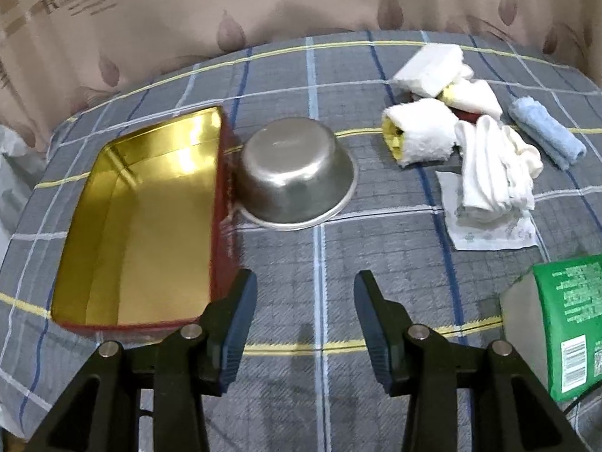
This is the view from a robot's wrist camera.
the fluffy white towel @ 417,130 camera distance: 24.4 cm
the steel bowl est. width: 10.7 cm
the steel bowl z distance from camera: 23.6 cm
